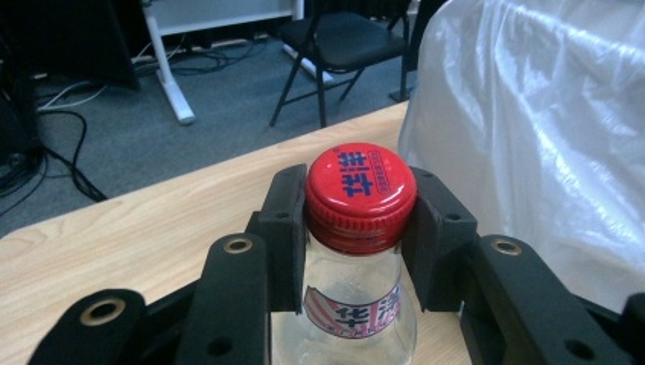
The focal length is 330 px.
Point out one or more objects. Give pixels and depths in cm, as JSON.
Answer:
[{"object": "bottle", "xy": [358, 304], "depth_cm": 9.5}]

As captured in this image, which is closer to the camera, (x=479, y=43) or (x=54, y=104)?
(x=479, y=43)

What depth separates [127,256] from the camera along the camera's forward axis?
32.2 cm

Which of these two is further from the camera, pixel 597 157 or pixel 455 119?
pixel 455 119

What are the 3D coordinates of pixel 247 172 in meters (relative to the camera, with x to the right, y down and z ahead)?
(-0.094, -0.013, 0.413)

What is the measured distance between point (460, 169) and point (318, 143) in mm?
283

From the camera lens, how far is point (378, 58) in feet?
3.659

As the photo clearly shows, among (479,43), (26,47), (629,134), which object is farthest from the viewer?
(26,47)

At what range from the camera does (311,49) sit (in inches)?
41.89

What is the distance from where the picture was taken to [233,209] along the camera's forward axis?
0.372 meters

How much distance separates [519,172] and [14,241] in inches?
17.34

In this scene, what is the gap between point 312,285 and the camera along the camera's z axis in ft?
0.322

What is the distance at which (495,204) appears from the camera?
17.1cm

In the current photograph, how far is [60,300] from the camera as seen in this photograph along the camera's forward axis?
0.288 m

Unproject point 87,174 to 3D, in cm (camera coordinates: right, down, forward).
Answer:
(-88.8, -3.4, 123.8)

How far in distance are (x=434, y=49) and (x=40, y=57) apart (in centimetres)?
197.1

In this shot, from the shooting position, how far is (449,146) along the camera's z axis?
0.203m

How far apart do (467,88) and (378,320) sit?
0.139 meters
